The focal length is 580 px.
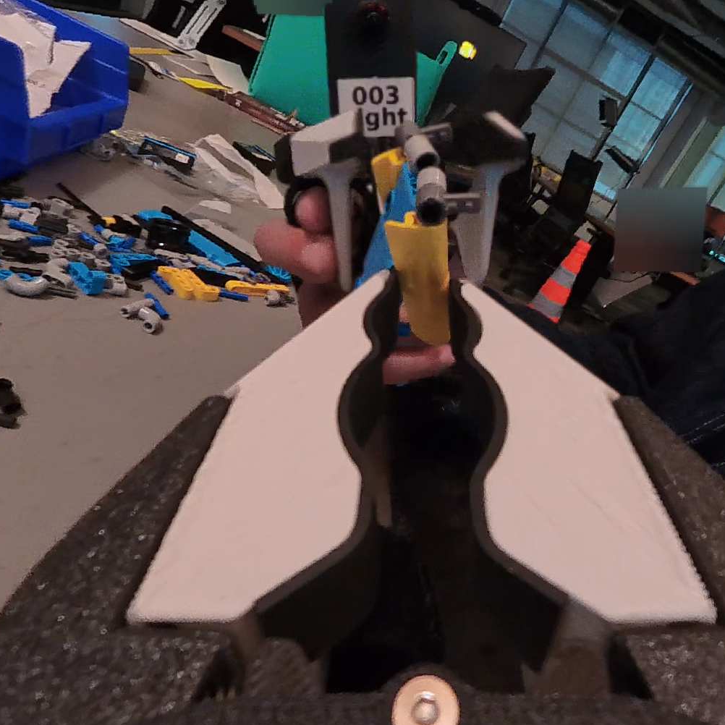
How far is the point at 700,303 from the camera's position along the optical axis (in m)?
0.39

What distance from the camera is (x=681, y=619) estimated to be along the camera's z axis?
61 mm

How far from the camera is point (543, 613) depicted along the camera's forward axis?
0.07 m

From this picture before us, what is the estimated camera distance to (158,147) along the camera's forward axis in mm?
658

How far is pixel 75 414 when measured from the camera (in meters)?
0.29

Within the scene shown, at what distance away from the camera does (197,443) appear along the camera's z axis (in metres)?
0.09

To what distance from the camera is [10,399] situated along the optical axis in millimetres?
273
